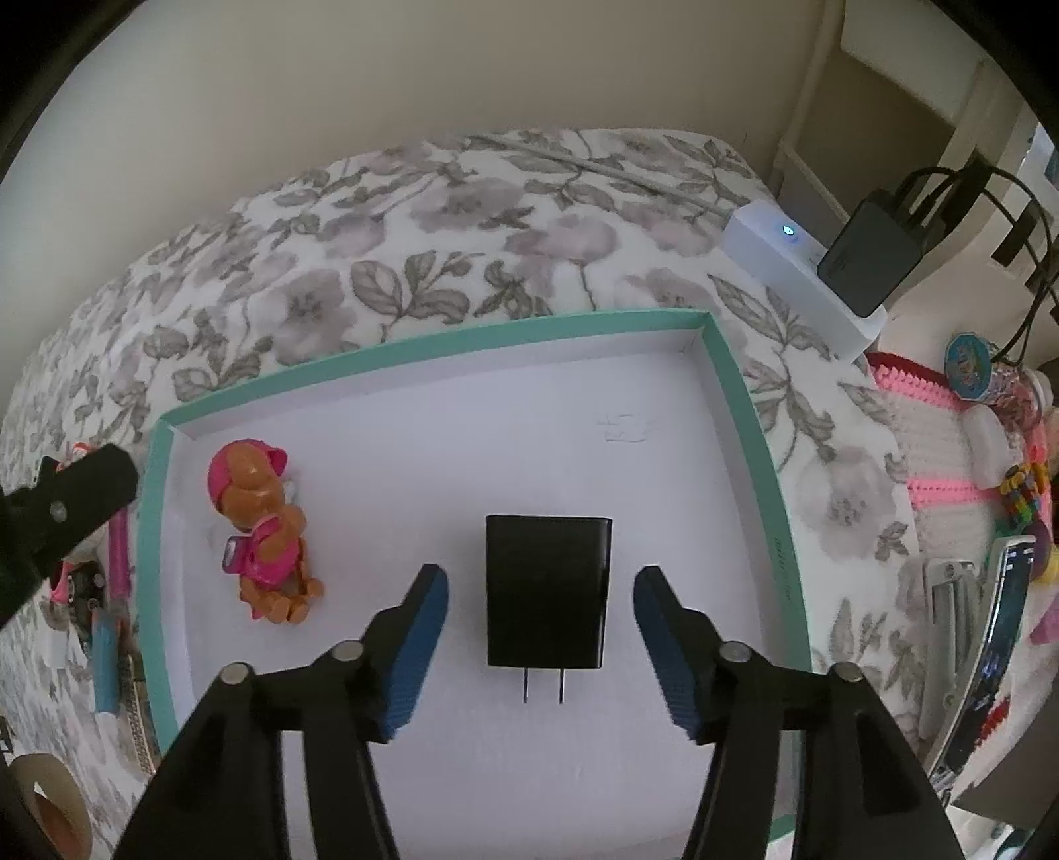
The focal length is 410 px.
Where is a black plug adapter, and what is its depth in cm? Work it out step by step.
Location: (548, 591)
Endpoints: (487, 608), (605, 610)
Size in pixels = √((605 − 487)² + (610 − 608)²) = 118 px
Physical size ≈ 3.7 cm
Depth = focal length × physical size / size in pixels = 410 × 3.7 / 118 = 12.9 cm
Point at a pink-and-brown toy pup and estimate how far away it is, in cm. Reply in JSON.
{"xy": [262, 536], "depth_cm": 13.1}
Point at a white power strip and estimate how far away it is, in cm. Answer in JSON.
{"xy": [801, 285], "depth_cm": 18.4}
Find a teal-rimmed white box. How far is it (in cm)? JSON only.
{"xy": [762, 430], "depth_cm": 14.1}
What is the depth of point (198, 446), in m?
0.17
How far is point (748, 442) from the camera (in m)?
0.15
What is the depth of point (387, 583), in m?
0.15
